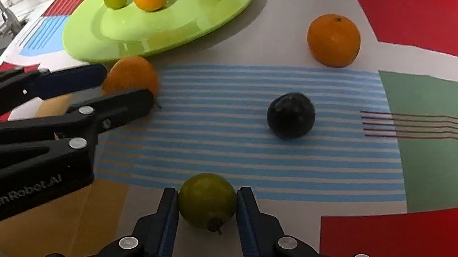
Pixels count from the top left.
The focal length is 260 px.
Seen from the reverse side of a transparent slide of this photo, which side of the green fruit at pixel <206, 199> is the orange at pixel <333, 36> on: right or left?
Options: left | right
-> left
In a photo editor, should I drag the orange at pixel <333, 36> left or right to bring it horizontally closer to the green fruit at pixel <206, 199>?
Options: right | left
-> left
